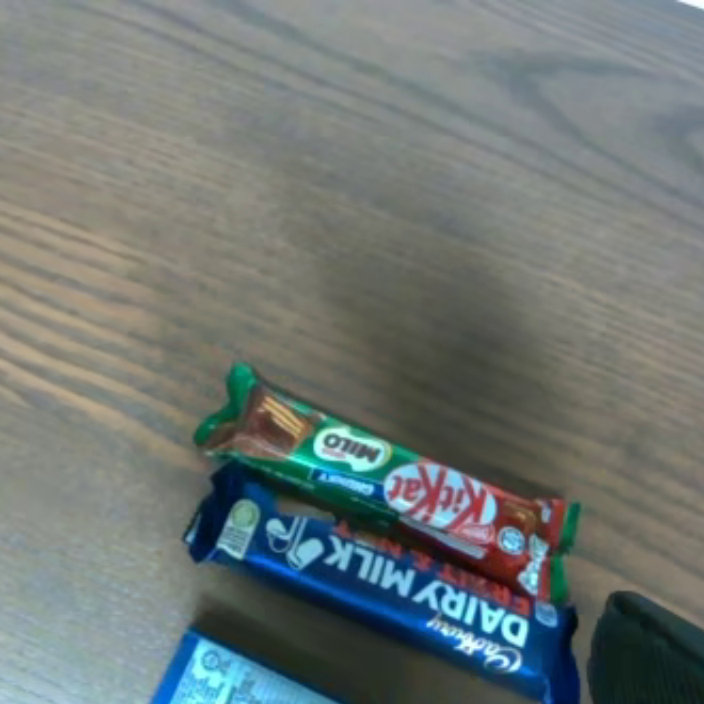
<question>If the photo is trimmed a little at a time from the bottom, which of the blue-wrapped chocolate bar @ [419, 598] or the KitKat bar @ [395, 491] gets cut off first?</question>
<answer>The blue-wrapped chocolate bar.</answer>
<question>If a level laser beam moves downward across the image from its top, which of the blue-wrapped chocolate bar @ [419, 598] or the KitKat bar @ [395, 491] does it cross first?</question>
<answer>The KitKat bar.</answer>
